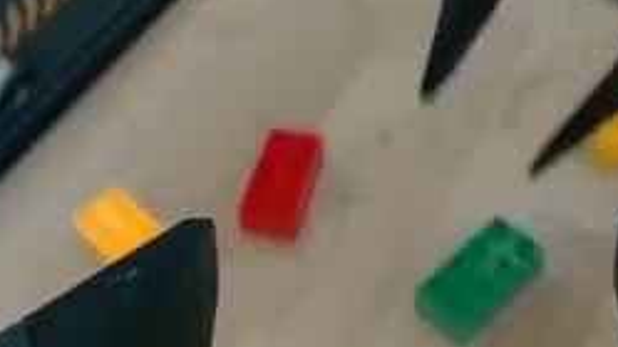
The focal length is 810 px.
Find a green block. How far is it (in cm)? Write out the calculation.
Position in the image: (475, 283)
Edges: (435, 323), (524, 234)
Size in pixels = √((524 − 435)² + (323 − 234)²) = 126 px
Actual size ≈ 6.5 cm
Depth = focal length × actual size / size in pixels = 810 × 6.5 / 126 = 41.8 cm
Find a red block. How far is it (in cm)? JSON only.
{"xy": [276, 197], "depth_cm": 44.6}
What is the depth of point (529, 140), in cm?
48.3
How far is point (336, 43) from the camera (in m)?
0.556
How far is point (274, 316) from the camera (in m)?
0.418
